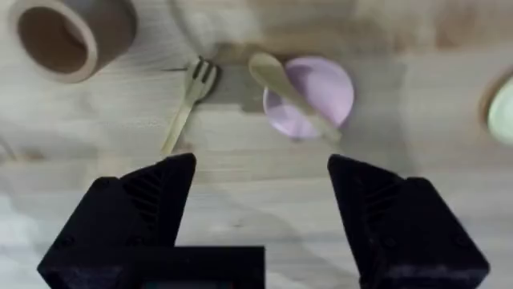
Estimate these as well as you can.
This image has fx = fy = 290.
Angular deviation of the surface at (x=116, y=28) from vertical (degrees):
3
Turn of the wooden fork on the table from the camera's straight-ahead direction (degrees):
20
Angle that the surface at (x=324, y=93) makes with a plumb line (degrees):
87
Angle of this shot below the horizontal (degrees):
55
